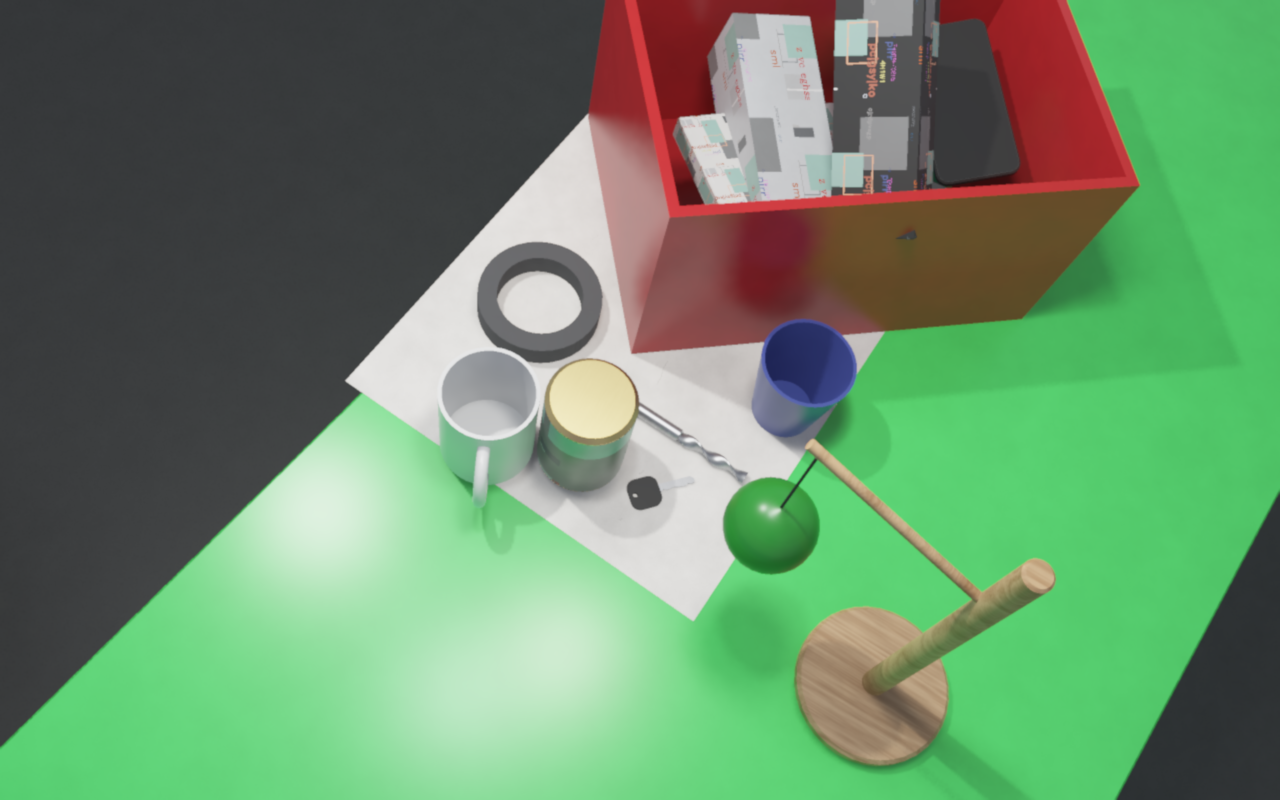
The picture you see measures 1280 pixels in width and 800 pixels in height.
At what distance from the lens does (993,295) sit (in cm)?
107.3

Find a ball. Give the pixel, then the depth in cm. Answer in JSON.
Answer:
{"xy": [770, 526], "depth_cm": 78.2}

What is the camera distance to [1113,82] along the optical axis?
50.23 inches

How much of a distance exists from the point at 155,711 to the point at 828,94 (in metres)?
0.818

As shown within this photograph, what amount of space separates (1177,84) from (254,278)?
1484 millimetres

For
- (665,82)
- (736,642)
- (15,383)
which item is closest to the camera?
(736,642)

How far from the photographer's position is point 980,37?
1064 millimetres

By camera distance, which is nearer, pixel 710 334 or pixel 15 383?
pixel 710 334

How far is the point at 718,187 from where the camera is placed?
3.222 ft

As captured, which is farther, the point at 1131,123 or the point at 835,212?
the point at 1131,123

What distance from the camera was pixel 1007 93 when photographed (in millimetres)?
1100

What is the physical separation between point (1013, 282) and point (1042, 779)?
42.1 cm

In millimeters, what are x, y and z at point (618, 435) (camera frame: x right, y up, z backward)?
(-16, -27, -907)

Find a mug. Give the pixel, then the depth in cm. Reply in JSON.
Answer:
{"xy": [487, 408], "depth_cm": 101.4}

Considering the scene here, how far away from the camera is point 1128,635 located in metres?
1.012

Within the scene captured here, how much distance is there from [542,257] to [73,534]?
1165 mm

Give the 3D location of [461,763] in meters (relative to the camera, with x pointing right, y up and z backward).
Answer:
(-0.134, -0.274, -0.895)

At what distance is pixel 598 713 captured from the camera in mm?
924

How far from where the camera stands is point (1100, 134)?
0.964m
